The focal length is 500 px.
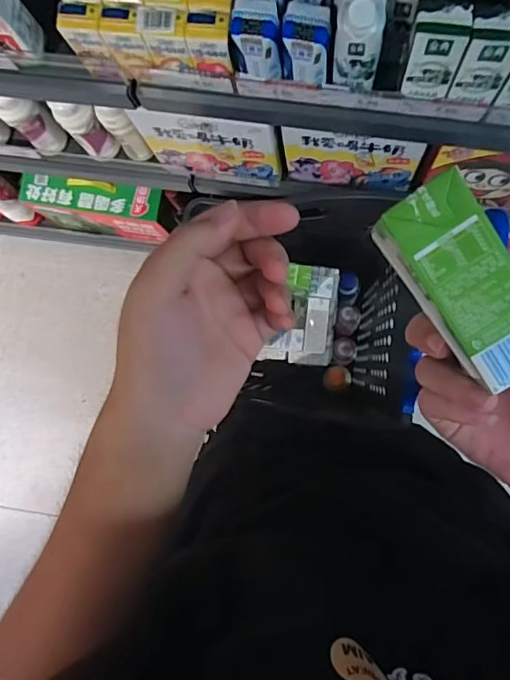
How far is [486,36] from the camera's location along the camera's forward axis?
502mm

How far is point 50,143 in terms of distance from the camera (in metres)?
0.955

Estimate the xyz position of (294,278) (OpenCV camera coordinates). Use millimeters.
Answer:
(73, -106, 884)

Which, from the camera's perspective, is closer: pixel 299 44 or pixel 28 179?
pixel 299 44

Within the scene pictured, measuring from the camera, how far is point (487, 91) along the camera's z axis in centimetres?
57.1

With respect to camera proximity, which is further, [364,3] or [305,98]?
[305,98]

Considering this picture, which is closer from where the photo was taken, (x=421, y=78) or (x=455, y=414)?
(x=455, y=414)

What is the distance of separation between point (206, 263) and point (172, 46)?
0.435 metres

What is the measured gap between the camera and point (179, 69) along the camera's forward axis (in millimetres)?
636

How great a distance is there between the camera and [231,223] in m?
0.249

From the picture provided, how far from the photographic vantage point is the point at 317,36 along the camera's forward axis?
55.7 centimetres

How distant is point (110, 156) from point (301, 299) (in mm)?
440

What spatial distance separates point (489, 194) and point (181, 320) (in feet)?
2.377

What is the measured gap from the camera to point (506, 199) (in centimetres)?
83.2

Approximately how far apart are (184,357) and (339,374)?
2.944 ft

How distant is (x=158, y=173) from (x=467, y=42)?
62.9cm

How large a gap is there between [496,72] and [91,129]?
645mm

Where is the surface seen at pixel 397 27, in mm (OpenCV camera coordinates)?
(163, -350, 582)

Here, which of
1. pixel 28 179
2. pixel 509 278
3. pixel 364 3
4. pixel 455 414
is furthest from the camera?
pixel 28 179

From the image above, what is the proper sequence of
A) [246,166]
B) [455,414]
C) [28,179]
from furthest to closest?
[28,179]
[246,166]
[455,414]

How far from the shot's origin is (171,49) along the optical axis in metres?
0.606

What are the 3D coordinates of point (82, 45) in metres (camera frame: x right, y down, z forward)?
(-0.198, -0.340, 0.628)

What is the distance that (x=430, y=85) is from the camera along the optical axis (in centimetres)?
57.8
